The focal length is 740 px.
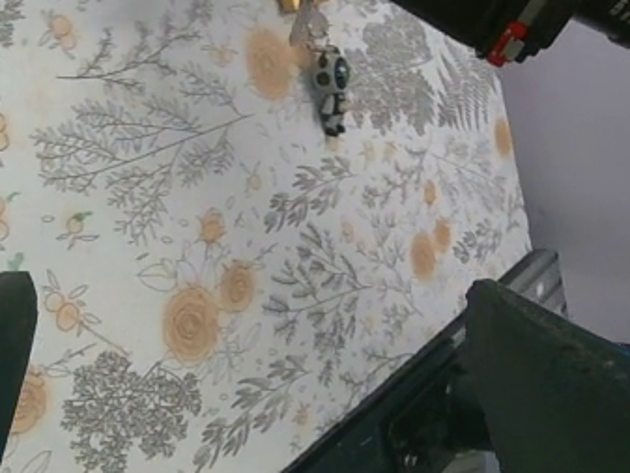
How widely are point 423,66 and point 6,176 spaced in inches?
16.07

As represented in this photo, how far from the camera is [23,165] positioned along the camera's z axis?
31.1cm

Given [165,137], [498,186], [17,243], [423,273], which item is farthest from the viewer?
[498,186]

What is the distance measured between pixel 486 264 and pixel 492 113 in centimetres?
15.3

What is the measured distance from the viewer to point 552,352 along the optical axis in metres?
0.11

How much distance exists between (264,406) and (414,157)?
0.26m

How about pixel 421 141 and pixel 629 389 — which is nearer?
pixel 629 389

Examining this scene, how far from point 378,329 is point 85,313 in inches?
10.00

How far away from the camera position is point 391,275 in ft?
1.82

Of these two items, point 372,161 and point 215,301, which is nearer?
point 215,301

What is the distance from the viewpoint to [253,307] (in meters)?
0.43

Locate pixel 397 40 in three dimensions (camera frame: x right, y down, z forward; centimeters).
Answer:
(6.6, -15.8, 59.0)

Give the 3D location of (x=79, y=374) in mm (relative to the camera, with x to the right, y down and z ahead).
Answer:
(-107, 63, 328)

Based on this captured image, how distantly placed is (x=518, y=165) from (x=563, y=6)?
541 millimetres

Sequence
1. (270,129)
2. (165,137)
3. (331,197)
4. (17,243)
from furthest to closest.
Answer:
(331,197) → (270,129) → (165,137) → (17,243)

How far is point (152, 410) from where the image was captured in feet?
1.19

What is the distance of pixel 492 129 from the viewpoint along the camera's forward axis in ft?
2.40

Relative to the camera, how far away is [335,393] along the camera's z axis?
488mm

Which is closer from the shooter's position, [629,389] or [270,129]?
[629,389]

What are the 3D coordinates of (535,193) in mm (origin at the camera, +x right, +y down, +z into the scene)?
(236, -47, 807)

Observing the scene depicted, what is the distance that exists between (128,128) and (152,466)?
0.17 metres

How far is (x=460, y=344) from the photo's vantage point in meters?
0.63

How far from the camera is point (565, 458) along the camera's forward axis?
10.5cm
